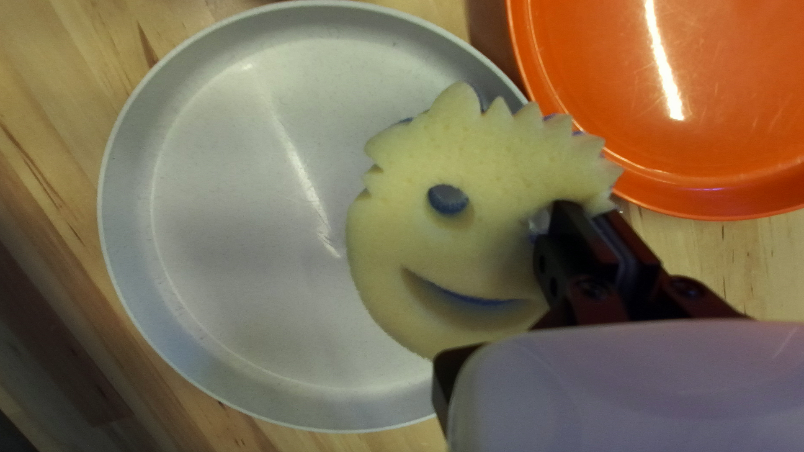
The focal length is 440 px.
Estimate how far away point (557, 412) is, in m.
0.07
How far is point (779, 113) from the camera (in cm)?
23.5
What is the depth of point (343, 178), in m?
0.25
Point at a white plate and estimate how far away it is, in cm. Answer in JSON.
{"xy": [235, 162], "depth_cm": 24.3}
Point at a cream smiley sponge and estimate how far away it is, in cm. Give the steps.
Location: (473, 170)
Edges: (388, 333), (535, 104)
Size in the image = sqrt((535 - 388)**2 + (333 - 104)**2) = 272 px
Real size ~ 9.6 cm
Depth = focal length * real size / size in the image = 440 * 9.6 / 272 = 15.5 cm
